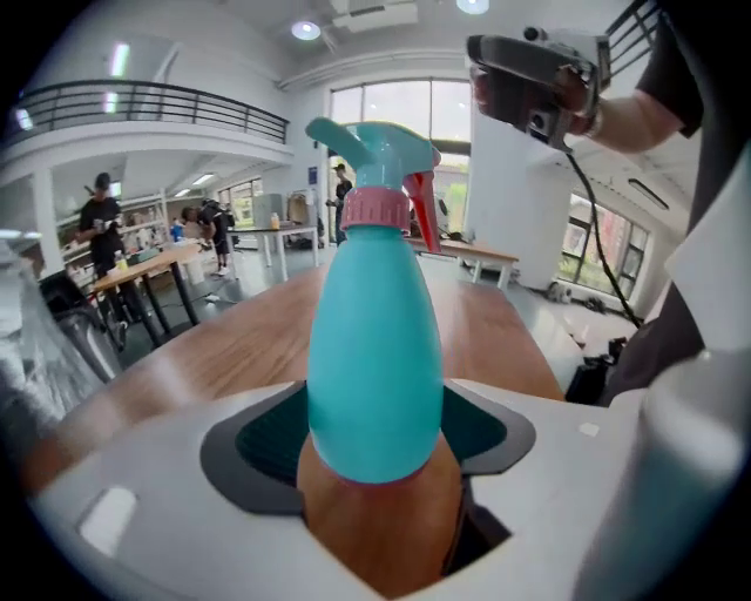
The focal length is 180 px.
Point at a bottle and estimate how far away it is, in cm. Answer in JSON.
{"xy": [377, 342], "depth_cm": 8.0}
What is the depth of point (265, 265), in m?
3.021
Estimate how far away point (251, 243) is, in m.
4.568
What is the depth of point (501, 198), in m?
2.751
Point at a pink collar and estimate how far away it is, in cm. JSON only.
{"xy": [377, 209], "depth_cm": 9.0}
